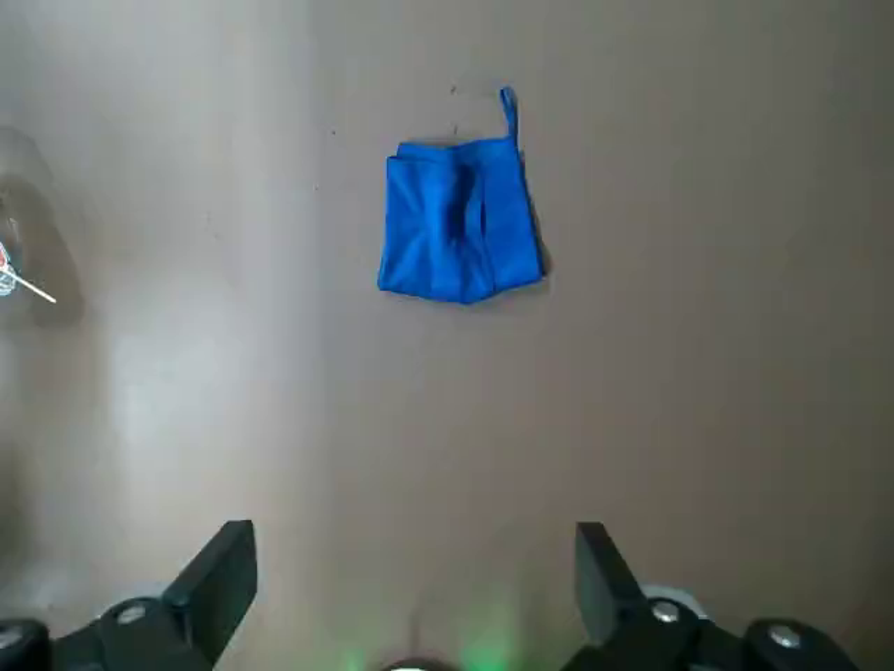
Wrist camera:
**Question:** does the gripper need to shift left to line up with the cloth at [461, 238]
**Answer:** nope

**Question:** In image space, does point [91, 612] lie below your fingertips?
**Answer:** yep

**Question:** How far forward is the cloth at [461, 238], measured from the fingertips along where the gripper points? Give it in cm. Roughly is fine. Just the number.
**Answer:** 39

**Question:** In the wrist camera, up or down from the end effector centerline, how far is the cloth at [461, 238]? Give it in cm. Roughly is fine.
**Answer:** 11 up

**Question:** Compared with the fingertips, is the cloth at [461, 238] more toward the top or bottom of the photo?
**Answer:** top

